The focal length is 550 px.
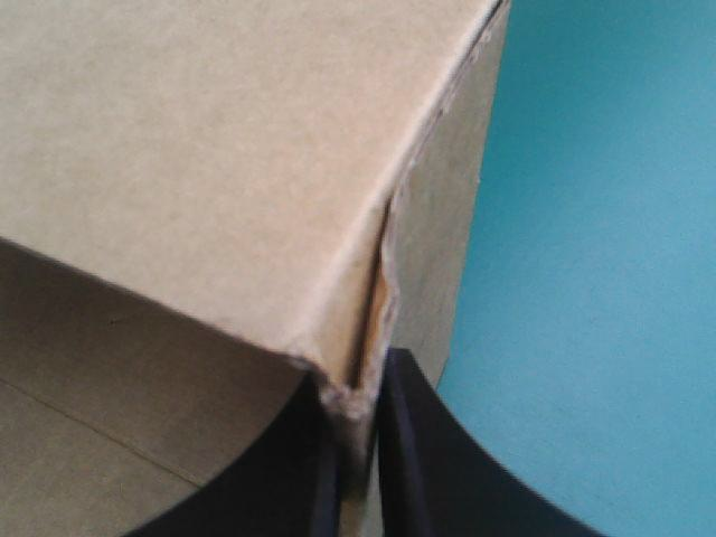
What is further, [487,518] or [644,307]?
[644,307]

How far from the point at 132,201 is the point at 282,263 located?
0.027 meters

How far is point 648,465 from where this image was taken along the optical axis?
228 mm

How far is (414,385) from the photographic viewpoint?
100 millimetres

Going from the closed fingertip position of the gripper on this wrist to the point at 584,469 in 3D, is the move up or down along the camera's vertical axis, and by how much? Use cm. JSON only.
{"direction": "down", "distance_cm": 6.1}

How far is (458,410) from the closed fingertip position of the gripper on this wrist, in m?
0.144

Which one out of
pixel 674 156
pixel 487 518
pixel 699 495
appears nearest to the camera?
pixel 487 518

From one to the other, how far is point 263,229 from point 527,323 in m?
0.211

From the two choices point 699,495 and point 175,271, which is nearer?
point 175,271

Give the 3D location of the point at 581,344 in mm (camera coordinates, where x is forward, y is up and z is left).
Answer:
(257, -47, -104)

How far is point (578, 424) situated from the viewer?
0.780 feet

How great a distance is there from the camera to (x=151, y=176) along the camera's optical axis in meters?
0.089

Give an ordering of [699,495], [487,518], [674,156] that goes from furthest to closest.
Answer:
1. [674,156]
2. [699,495]
3. [487,518]

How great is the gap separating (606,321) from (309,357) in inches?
8.85

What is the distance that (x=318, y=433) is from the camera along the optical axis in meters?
0.084

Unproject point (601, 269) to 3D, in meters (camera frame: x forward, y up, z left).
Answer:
(0.275, -0.013, -0.121)

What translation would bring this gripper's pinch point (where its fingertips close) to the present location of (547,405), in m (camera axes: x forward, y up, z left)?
(0.122, -0.039, -0.082)

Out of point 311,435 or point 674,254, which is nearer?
point 311,435

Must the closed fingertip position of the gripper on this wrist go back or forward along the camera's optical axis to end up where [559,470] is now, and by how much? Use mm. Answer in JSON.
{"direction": "forward", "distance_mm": 108}

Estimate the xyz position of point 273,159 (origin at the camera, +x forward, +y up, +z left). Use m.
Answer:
(0.090, 0.014, 0.014)

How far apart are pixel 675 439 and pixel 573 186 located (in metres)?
0.132

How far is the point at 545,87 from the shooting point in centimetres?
33.2

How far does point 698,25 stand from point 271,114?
349 mm

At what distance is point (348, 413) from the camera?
85 mm

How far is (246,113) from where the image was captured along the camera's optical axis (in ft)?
0.312

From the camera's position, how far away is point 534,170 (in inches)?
12.05

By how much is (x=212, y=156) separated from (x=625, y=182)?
265mm
